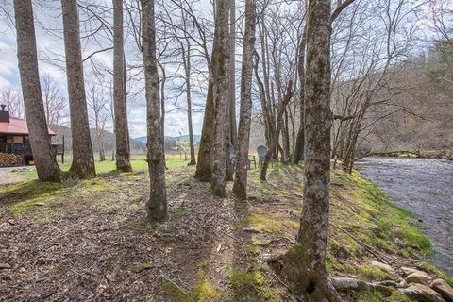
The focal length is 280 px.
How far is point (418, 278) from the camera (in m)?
3.798
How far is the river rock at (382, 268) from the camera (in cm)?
406.8
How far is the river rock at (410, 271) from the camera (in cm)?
407.0
